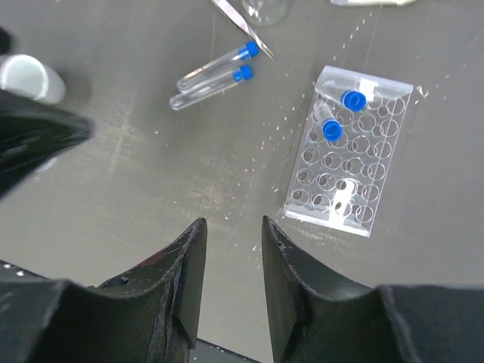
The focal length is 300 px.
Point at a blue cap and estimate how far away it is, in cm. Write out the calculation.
Pixel: (331, 128)
Edges: (324, 122), (339, 138)
Span in the image = √((339 - 324)² + (138 - 122)²) = 22 px
Real span ≈ 1.6 cm
Distance = focal length · real span / span in the image = 300 · 1.6 / 22 = 21.8 cm
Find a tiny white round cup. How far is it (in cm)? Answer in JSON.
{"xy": [26, 77], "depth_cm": 27.3}
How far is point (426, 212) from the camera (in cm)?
28.3
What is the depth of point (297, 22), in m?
0.279
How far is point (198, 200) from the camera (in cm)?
30.2
